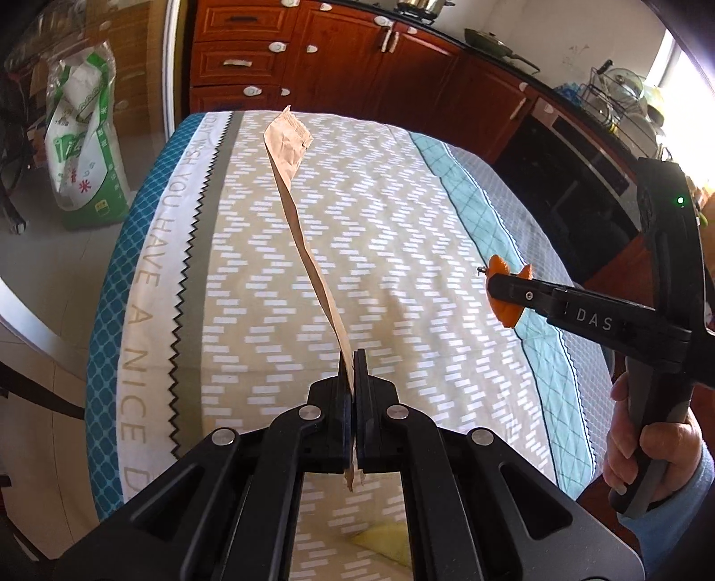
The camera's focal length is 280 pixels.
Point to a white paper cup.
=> Not in view.
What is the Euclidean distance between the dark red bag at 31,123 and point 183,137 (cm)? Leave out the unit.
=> No dark red bag in view.
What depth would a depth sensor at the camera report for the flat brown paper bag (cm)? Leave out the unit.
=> 12.9
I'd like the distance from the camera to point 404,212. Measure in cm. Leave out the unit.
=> 29.1
